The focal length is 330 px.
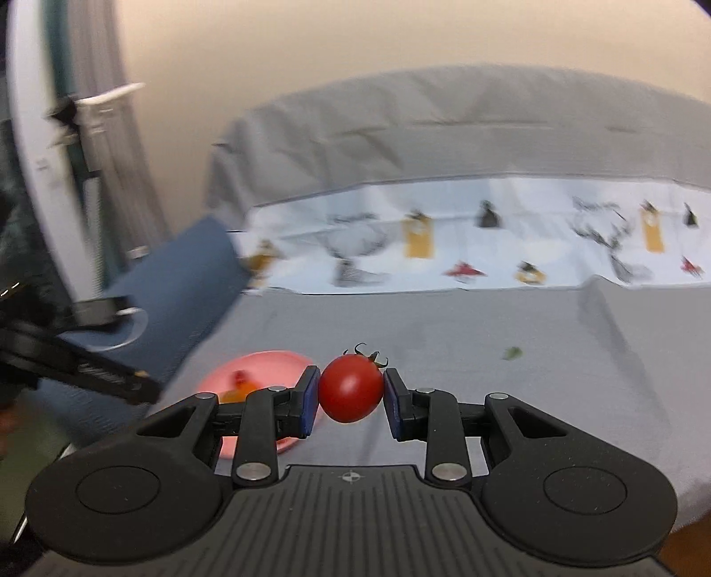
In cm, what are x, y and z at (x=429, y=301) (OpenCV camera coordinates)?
(14.2, 0.7, 60.5)

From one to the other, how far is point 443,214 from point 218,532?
76.9cm

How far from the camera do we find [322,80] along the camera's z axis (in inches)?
30.76

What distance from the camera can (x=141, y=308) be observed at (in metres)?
0.462

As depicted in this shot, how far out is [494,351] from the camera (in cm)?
46.1

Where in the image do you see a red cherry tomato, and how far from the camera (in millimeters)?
[351, 389], 128 millimeters

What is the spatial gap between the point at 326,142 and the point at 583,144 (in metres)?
0.637

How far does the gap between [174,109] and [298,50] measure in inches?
19.30

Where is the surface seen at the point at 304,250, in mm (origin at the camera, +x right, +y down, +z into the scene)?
(-120, -117, 830)

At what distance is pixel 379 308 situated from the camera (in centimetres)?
61.7

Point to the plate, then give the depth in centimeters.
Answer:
[262,364], 50.4 centimeters

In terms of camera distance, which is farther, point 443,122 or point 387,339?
point 443,122

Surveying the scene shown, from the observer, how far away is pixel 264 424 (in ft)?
0.253

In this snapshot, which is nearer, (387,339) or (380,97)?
(387,339)

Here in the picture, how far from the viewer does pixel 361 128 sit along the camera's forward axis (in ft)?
2.291

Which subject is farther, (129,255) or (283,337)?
(129,255)

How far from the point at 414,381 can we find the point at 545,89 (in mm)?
738

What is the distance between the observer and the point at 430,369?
459 mm

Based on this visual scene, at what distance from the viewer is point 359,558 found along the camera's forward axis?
3.7cm
